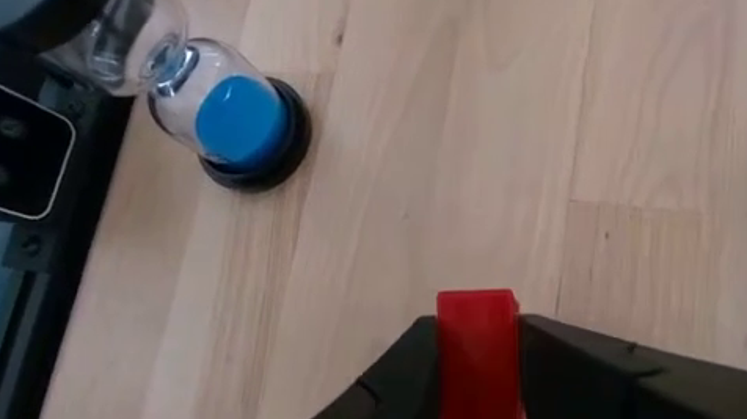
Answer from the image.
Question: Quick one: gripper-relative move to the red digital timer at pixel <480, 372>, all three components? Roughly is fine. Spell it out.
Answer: left two millimetres, down one millimetre and back eleven millimetres

